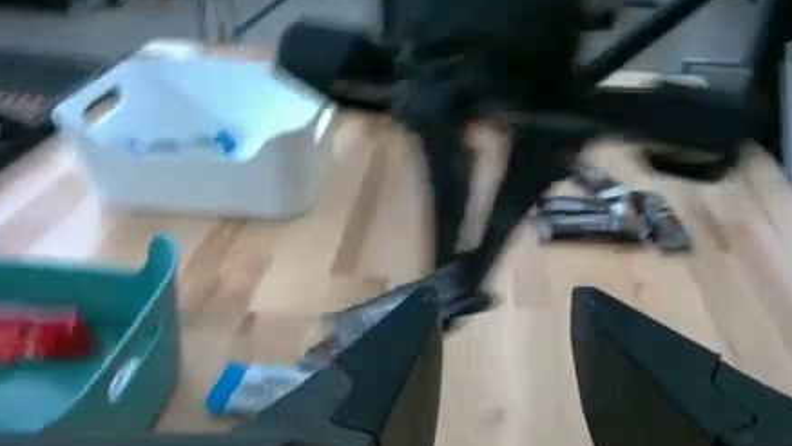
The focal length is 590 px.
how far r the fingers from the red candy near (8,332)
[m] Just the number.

0.345

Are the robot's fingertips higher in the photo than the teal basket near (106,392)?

yes

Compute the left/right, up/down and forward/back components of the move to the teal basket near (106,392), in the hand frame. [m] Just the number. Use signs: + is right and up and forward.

[-0.158, -0.102, 0.107]

